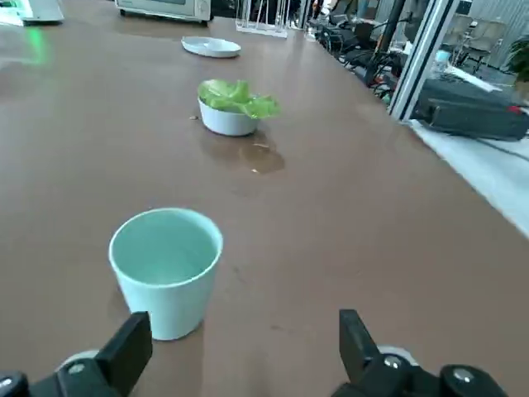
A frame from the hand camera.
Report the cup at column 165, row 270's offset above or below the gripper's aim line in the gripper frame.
Down 2.0 centimetres
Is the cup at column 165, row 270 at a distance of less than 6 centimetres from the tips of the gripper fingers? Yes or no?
No
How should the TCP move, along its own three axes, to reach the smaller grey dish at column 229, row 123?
Left 5.3 centimetres, up 13.6 centimetres, forward 39.2 centimetres
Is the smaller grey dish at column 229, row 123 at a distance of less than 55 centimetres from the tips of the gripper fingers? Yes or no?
Yes
